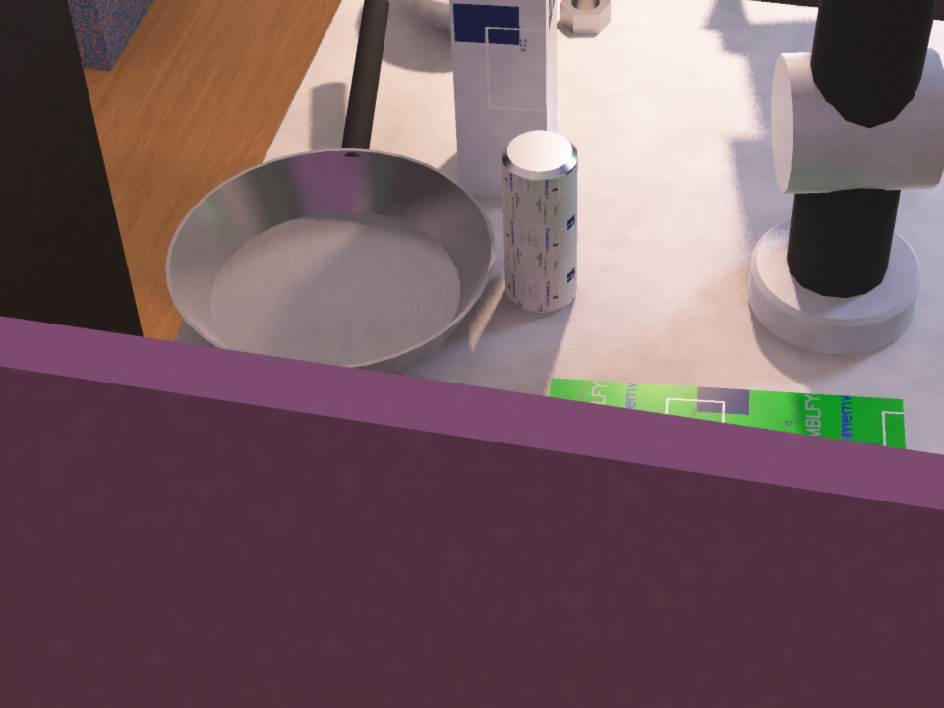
Camera-to-point column 542, row 653 range? No need to be exact. Say it as you would aloud. Answer: Fifty-nine centimetres
Tell me the distance from the camera to the pan at column 334, row 248. No need to be exact. Say it as you would aloud. Answer: One hundred forty-two centimetres
ok so point column 917, row 66 and the nut at column 585, row 16, which one is further away from the camera in this shot Answer: The nut at column 585, row 16
What depth does the camera see point column 803, row 586 at? No need to be exact. Say it as you would aloud. Answer: Fifty-three centimetres
Which object has the greater depth, point column 292, row 94 or point column 220, row 239? Answer: Point column 292, row 94
depth of the can at column 540, row 220
No need to be exact. Say it as you would aloud. Answer: One hundred thirty centimetres
How far does point column 884, row 165 lie from the point of view of this shot? No need to be exact. Say it as you would aloud. Answer: One hundred twenty-one centimetres
i need the depth for point column 584, row 119
No need to be exact. Say it as you would aloud. Answer: One hundred fifty-two centimetres
